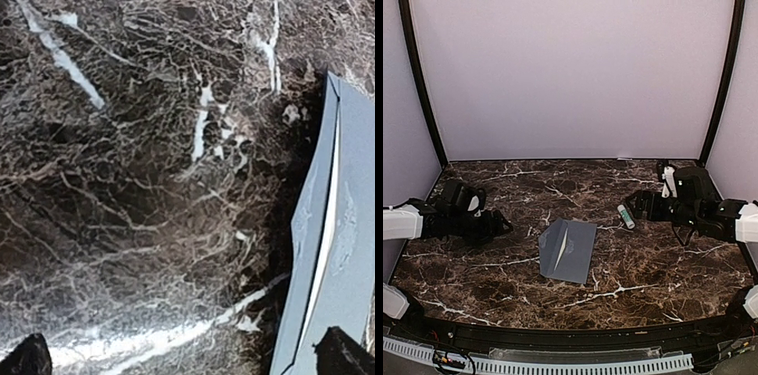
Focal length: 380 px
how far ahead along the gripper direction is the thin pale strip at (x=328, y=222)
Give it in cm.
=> 14.0 cm in the pointing direction.
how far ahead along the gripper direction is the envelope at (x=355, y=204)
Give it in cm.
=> 16.0 cm in the pointing direction.
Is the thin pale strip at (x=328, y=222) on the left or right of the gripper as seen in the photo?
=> Should be right.
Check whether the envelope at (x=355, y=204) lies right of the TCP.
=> yes
